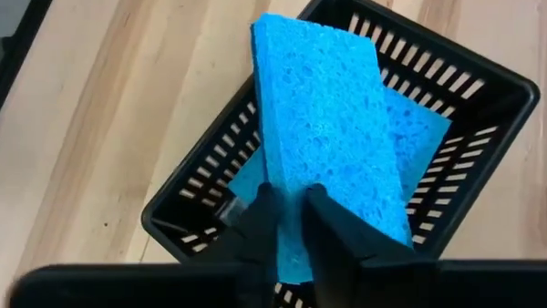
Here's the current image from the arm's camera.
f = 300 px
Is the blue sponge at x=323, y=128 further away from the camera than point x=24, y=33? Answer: No.
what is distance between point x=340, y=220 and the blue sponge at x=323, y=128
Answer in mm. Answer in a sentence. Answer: Measured in 3D, the distance from point x=340, y=220 to the blue sponge at x=323, y=128 is 47 millimetres.
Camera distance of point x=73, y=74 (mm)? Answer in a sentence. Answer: Point x=73, y=74 lies at roughly 225 millimetres from the camera.
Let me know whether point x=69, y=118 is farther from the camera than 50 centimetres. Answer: No.
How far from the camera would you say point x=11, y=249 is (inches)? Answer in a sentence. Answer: The estimated depth of point x=11, y=249 from the camera is 7.7 inches.
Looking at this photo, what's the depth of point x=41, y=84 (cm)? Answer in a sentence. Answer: Measured from the camera, point x=41, y=84 is 22.6 centimetres away.
